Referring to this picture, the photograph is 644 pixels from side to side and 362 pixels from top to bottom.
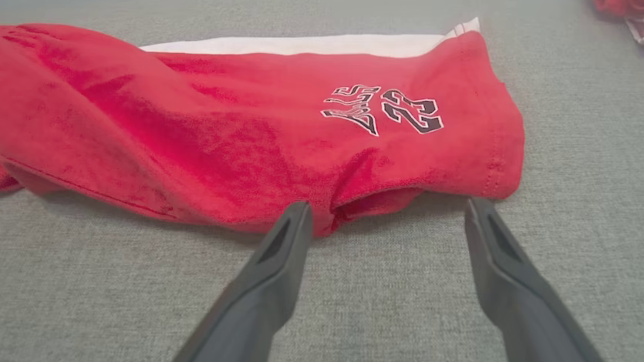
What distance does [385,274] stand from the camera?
0.149m

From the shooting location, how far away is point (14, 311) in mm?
170

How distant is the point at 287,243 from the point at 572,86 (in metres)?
0.211

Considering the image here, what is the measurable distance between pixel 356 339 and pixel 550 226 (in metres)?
0.094

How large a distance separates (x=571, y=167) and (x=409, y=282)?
10.1cm

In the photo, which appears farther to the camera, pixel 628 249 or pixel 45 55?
pixel 45 55

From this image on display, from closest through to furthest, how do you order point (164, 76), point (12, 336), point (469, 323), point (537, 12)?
point (469, 323)
point (12, 336)
point (164, 76)
point (537, 12)

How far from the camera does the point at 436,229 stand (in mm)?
158

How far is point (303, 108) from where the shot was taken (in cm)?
18.8

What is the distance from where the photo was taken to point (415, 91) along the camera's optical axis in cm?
20.2

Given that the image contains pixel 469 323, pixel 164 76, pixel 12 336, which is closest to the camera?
pixel 469 323

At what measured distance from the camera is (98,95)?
0.188 m

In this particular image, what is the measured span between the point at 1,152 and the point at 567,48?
0.322 metres

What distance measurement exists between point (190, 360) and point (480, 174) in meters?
0.123

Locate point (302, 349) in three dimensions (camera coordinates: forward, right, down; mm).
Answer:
(137, -6, 60)

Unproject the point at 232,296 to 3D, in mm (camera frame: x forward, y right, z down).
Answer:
(80, -18, 23)

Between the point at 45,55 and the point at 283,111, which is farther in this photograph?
the point at 45,55

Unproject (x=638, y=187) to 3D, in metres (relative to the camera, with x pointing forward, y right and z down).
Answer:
(0.155, 0.147, 0.003)

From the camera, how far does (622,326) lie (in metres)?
0.119

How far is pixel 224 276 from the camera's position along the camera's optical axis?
161 mm

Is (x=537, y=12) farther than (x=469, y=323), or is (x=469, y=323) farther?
(x=537, y=12)

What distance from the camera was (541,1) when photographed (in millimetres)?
311

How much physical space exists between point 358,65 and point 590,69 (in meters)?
0.151
